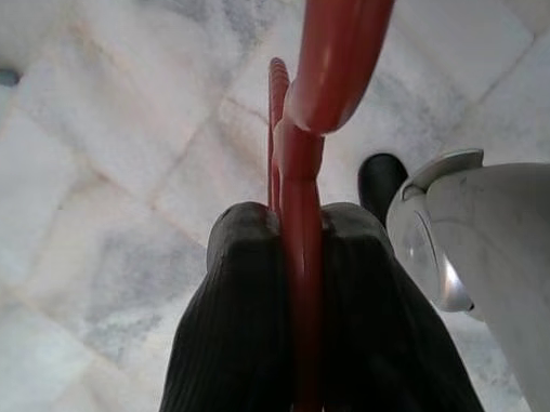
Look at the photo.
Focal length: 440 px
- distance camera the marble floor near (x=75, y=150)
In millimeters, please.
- Around 664 mm.
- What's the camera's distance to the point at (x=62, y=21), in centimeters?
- Around 63.7 cm.
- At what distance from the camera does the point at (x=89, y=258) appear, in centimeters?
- Around 68.6 cm.
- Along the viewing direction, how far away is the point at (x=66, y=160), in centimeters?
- Around 66.8 cm.
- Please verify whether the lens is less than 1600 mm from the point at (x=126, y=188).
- Yes.
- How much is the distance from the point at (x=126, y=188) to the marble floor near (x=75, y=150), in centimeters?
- Around 9.9 cm.
